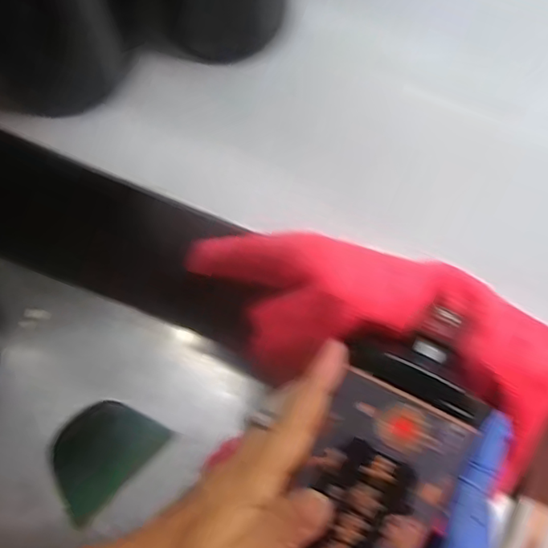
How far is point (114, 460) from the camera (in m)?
0.396
